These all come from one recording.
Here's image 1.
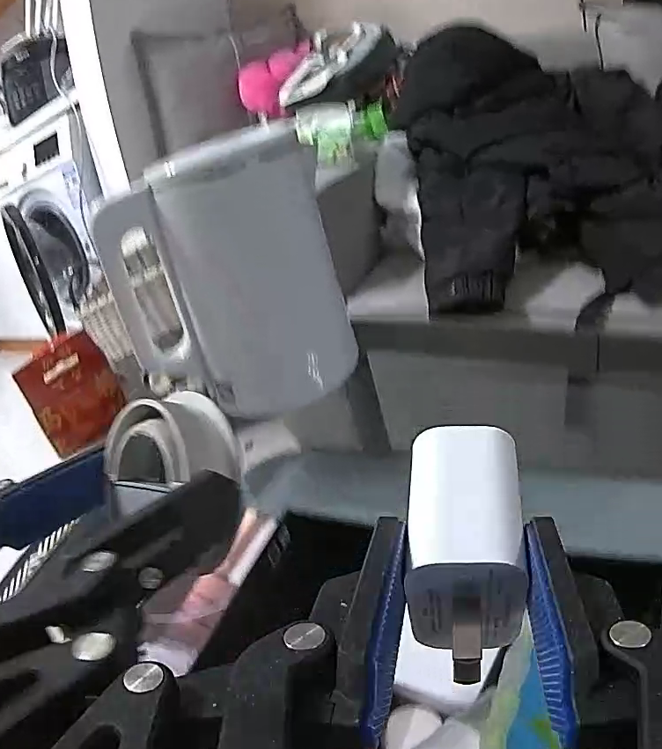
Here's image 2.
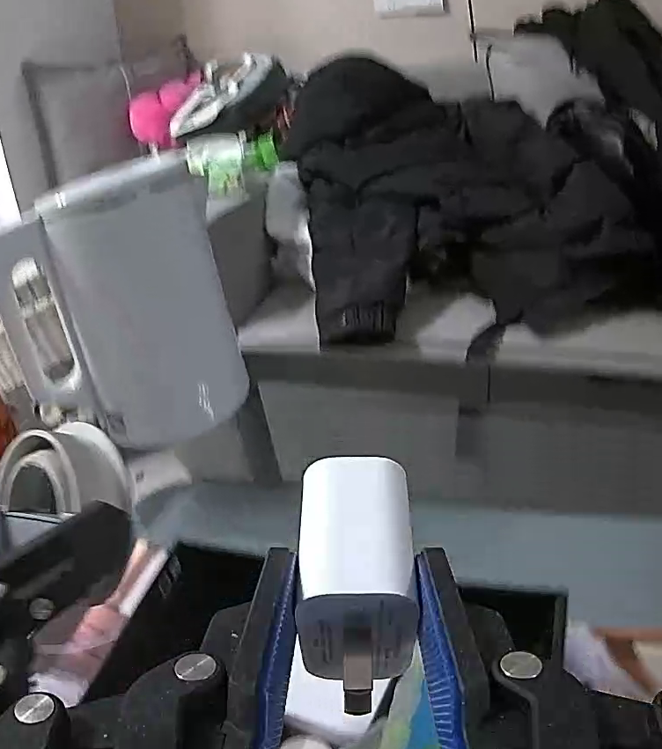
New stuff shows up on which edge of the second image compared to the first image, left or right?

right

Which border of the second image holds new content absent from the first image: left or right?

right

